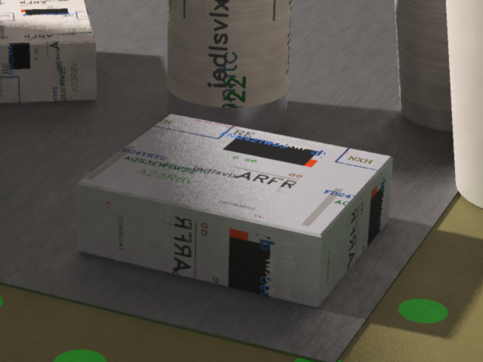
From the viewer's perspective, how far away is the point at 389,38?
0.759 metres

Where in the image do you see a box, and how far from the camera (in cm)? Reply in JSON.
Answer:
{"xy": [236, 207], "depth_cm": 50.3}

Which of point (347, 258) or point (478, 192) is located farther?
point (478, 192)

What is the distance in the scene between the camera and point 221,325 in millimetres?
485

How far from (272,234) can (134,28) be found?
295 mm

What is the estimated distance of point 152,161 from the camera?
537 mm

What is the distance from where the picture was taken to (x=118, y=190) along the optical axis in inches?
20.20

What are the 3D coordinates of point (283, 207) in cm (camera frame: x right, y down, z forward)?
(1.4, 0.9, 50.4)

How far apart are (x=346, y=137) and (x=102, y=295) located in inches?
6.83

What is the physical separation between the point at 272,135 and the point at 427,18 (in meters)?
0.104

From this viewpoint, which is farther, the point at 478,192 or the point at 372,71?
the point at 372,71

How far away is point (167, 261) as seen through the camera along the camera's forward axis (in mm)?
515

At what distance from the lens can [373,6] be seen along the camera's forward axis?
80.9 cm

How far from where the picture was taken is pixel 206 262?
508 millimetres

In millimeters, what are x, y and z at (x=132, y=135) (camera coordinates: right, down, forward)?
(-47, -20, 631)

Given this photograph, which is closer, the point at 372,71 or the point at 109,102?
the point at 109,102

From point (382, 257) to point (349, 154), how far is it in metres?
0.042

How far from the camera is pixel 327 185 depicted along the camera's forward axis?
1.712 feet
